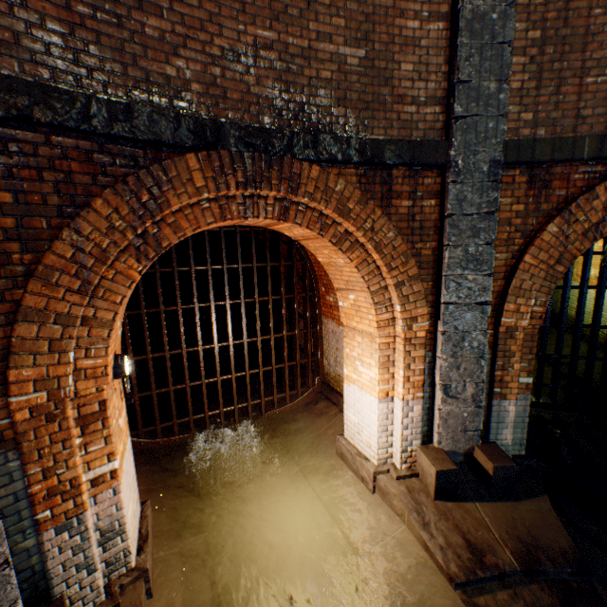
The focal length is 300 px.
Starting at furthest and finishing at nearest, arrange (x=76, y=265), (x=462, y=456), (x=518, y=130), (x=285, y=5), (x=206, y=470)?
1. (x=206, y=470)
2. (x=462, y=456)
3. (x=518, y=130)
4. (x=285, y=5)
5. (x=76, y=265)

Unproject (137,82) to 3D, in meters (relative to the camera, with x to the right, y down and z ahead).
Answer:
(-1.47, -1.95, 2.69)

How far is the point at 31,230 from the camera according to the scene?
2.38 m

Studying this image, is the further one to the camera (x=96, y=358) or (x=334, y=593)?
(x=334, y=593)

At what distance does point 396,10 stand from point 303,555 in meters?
6.75

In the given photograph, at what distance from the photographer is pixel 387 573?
3527 mm

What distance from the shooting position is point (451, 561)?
11.3 ft

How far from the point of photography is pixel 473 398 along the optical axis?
14.3 ft

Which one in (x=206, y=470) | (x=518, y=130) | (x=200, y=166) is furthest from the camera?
(x=206, y=470)

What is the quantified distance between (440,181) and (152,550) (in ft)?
19.3

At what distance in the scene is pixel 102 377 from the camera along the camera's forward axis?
2.83m

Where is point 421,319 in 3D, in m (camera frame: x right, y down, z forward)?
(1.61, 0.21, 4.13)

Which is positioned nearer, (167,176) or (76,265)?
(76,265)

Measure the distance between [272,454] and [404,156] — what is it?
5.47m

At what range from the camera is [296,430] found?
20.8ft

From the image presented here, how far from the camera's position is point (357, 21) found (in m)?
3.46

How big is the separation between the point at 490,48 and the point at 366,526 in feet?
20.3

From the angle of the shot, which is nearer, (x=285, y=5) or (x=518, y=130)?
(x=285, y=5)

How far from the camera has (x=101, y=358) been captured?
2.80 m

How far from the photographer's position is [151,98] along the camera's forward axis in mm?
2760

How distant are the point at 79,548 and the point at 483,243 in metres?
5.46

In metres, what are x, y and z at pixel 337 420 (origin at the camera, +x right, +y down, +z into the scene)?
(0.69, 2.40, 6.21)

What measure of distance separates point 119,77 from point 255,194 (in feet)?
4.89
